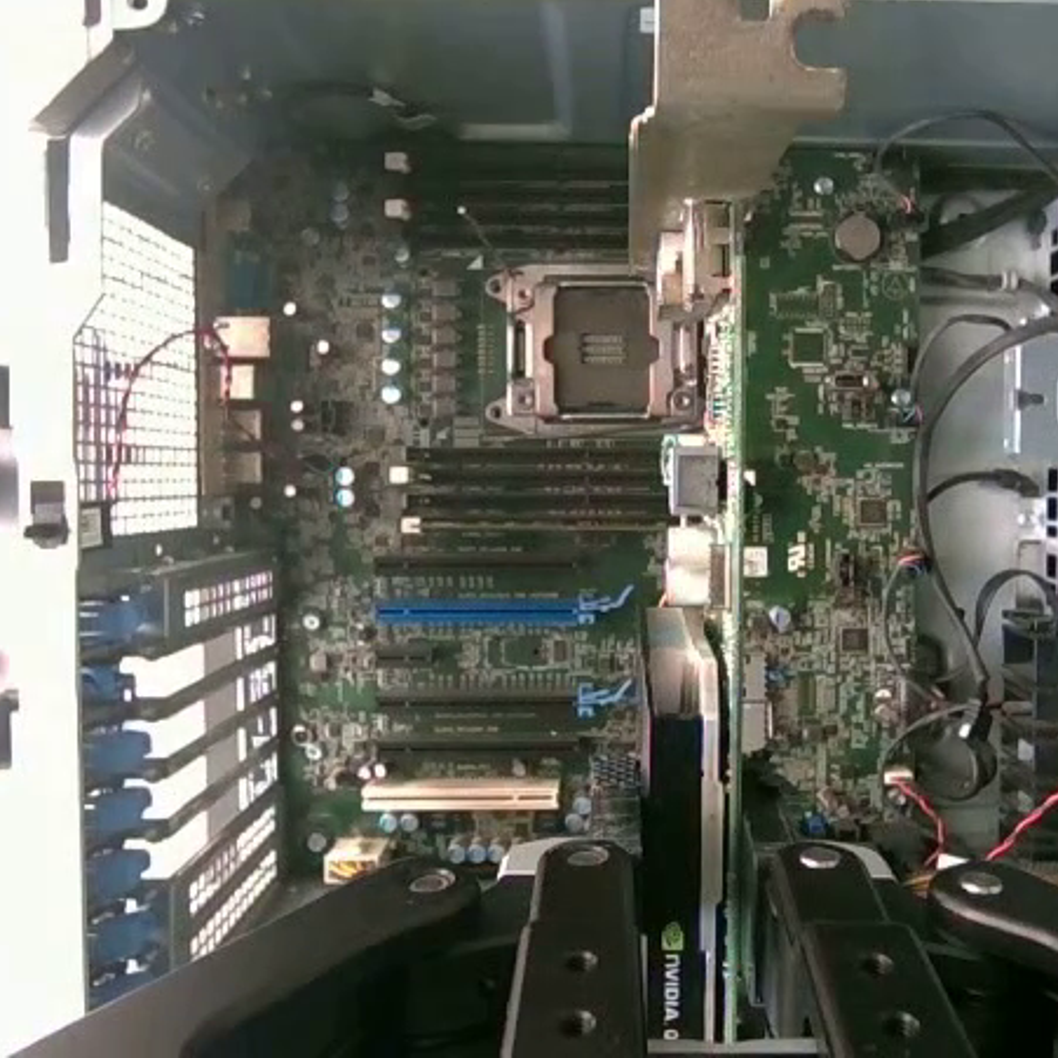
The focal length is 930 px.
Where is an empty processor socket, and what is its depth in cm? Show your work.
Pixel: (566, 341)
Opposite edges: (593, 266), (593, 430)
Size in the image = 430 − 266 = 164 px
Real size ≈ 7.2 cm
Depth = focal length × real size ÷ size in the image = 930 × 7.2 ÷ 164 = 40.8 cm
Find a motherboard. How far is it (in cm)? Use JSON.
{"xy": [484, 404], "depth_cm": 41.0}
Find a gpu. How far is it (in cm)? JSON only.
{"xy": [683, 812], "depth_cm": 12.5}
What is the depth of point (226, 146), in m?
0.343
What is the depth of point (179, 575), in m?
0.311
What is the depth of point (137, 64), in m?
0.270
